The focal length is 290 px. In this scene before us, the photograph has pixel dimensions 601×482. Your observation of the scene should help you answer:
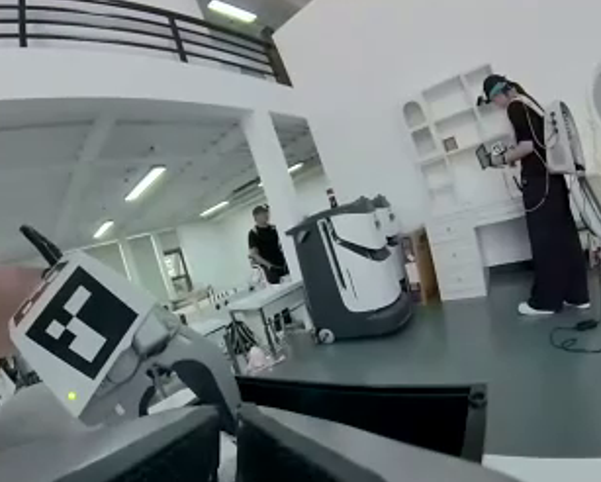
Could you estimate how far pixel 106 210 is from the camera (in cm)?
471.7

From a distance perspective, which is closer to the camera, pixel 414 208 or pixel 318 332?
pixel 318 332

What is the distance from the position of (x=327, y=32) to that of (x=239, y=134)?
1687mm

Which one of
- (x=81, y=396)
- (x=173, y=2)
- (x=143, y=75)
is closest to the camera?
(x=81, y=396)

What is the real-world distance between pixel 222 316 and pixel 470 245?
3697mm

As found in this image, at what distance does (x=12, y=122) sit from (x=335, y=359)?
10.475 feet

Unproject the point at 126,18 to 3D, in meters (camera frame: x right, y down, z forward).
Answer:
(-1.535, -2.210, 2.173)

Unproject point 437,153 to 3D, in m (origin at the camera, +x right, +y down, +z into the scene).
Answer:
(1.326, -0.829, 2.804)

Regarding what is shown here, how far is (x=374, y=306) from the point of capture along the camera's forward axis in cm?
222.2

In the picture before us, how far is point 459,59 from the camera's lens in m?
2.562

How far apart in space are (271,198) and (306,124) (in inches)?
57.72

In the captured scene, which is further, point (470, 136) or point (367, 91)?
point (367, 91)

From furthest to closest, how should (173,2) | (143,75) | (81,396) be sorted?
1. (173,2)
2. (143,75)
3. (81,396)

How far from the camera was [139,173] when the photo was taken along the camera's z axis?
12.737ft

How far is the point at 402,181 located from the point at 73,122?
327.7 centimetres

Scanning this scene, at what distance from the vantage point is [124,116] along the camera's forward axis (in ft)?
6.984

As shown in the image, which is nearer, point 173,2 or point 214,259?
point 173,2

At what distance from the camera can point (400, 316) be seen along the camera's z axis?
7.400 feet

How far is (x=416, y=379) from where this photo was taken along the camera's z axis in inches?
62.31

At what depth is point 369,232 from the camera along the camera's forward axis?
7.512 ft

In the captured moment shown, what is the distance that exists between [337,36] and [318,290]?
113.90 inches

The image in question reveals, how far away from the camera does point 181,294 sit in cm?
675.2

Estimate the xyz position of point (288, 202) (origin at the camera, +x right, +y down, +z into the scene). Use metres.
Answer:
(-0.114, -0.390, 3.041)
